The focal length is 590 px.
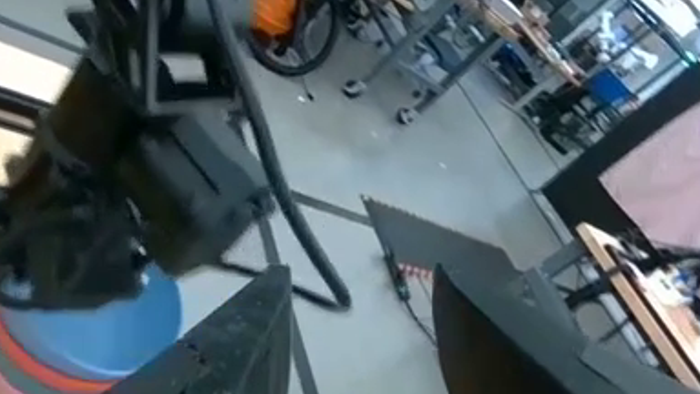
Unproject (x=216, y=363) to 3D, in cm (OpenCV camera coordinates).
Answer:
(-1.5, 1.9, 6.7)

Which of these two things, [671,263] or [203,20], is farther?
[671,263]

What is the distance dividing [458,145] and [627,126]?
1222 millimetres

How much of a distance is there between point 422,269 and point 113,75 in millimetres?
2825

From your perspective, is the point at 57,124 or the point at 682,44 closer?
the point at 57,124

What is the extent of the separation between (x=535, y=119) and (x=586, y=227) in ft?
12.273

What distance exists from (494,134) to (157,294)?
17.287ft

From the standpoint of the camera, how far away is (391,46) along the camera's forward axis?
3.968m

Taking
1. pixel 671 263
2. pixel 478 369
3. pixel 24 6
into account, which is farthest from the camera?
pixel 671 263

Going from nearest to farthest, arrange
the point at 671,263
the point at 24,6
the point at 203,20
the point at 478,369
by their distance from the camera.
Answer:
1. the point at 478,369
2. the point at 203,20
3. the point at 24,6
4. the point at 671,263

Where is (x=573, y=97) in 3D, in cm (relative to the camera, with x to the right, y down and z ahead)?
(199.9, -90.0, 547.7)

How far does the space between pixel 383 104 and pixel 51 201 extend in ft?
12.924

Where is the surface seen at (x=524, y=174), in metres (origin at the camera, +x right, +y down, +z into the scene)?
(1.503, -0.202, 5.280)

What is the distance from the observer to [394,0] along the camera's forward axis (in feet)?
11.414

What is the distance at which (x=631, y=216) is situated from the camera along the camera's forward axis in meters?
4.235

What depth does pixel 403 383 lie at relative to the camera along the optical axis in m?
2.359

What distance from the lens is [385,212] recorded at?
3136mm

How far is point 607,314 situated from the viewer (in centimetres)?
333.9

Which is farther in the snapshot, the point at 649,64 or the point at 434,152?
the point at 649,64

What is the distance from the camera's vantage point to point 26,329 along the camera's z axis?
0.393 metres

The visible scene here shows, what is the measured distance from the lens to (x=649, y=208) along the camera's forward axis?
4.168 m

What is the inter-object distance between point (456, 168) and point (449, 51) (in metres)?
0.832

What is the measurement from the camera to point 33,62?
0.769 meters
